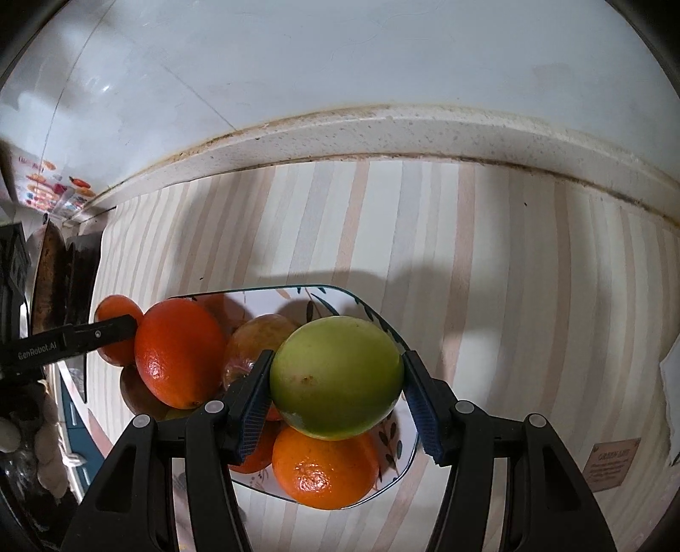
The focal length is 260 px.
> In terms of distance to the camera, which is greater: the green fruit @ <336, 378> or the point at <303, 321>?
The point at <303, 321>
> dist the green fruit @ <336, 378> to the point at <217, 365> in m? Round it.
0.12 m
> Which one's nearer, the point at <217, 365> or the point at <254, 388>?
The point at <254, 388>
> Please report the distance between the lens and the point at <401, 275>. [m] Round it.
0.18 m
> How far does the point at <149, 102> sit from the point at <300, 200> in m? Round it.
0.18 m
